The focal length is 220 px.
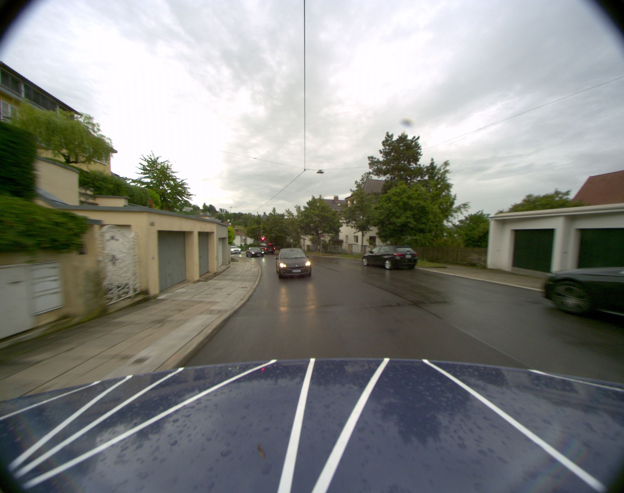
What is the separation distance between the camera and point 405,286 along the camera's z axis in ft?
28.7

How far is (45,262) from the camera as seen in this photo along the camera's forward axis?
12.1 feet

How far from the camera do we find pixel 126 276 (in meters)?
5.94

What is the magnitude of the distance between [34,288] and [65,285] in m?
0.46

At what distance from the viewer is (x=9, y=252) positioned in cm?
307

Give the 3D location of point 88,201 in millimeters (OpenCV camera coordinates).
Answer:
(-11052, -2331, 10788)

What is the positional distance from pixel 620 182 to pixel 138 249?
35.0 metres

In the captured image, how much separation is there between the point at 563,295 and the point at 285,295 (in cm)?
698

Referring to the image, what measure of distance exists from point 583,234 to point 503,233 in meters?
3.47

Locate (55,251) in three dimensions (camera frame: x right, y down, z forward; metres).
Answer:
(-4.25, 0.04, 3.61)

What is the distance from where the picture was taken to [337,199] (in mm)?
51755

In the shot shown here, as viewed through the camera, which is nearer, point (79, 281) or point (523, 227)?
point (79, 281)

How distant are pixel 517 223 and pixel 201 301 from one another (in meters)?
15.9

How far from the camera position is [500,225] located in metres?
12.9

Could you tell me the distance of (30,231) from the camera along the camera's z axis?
3327 millimetres

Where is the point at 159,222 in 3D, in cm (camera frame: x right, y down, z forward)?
(-460, -78, 655)

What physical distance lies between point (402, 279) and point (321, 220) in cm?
2084

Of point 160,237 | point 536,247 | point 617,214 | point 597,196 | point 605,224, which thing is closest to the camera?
point 160,237

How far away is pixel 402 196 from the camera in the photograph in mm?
15887

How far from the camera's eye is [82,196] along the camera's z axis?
415 inches

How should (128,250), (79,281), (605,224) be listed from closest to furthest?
(79,281) < (128,250) < (605,224)

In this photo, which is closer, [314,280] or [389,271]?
[314,280]

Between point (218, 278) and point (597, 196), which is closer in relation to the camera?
point (218, 278)
